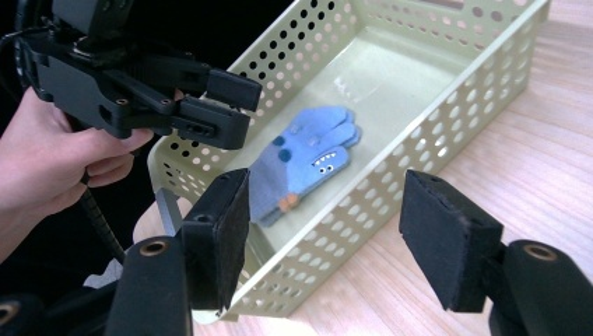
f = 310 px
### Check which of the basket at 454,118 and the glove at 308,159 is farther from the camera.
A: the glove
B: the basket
A

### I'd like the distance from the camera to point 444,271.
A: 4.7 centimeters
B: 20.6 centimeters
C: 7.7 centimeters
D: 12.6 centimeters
C

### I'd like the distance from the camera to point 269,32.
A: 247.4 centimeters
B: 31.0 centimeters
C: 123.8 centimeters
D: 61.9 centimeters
B

